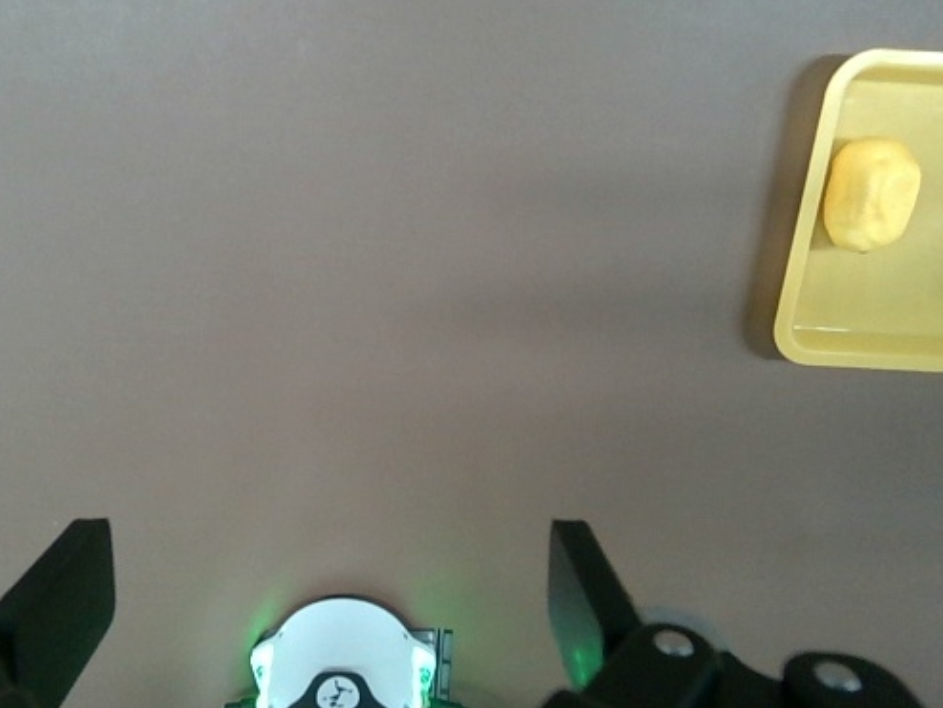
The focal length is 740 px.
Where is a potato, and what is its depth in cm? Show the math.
Position in the image: (877, 175)
Opposite edges: (860, 252), (882, 137)
Span in the image = √((882 − 860)² + (252 − 137)²) = 117 px
Physical span ≈ 9.1 cm
Depth = focal length × physical span ÷ span in the image = 740 × 9.1 ÷ 117 = 57.6 cm
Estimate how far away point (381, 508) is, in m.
0.71
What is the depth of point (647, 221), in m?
0.62
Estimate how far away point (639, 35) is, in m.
0.58
